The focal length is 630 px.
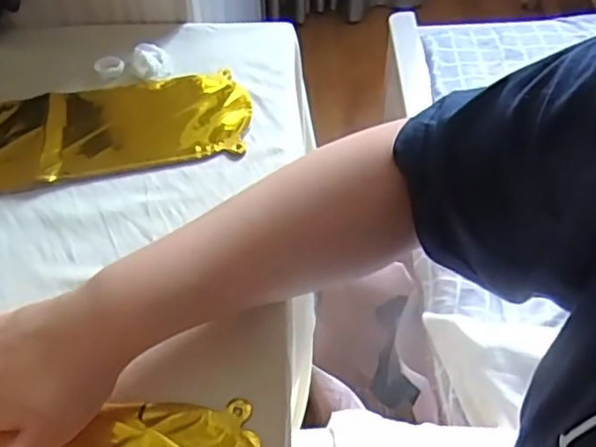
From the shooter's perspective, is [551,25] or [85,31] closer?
[85,31]

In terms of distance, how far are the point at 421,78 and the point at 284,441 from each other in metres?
0.882

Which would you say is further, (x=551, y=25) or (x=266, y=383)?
(x=551, y=25)

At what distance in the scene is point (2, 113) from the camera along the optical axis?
572 mm

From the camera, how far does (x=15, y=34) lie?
0.660 meters

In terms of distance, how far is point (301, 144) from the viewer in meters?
0.552

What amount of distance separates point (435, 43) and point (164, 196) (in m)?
0.880

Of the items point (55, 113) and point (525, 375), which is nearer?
point (55, 113)

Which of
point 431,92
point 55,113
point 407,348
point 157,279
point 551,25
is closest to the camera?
point 157,279

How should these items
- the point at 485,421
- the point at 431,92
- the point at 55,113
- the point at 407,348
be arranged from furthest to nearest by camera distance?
1. the point at 431,92
2. the point at 407,348
3. the point at 485,421
4. the point at 55,113

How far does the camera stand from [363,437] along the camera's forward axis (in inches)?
24.16

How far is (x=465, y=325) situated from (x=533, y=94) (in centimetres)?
47.6

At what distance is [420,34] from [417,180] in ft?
3.099

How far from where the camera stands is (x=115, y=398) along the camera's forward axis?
0.383m

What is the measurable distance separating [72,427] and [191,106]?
1.054 ft

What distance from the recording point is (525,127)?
318 mm

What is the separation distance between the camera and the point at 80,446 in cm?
36.3

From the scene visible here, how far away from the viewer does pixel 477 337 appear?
2.427 ft

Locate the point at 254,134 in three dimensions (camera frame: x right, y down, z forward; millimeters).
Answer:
(-39, -79, 553)

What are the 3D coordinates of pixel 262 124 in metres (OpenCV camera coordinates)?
(-0.033, -0.088, 0.560)

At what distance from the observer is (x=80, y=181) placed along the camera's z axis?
20.37 inches

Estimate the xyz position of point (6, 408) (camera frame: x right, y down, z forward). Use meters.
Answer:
(-0.168, 0.107, 0.347)

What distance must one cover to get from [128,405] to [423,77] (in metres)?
0.912
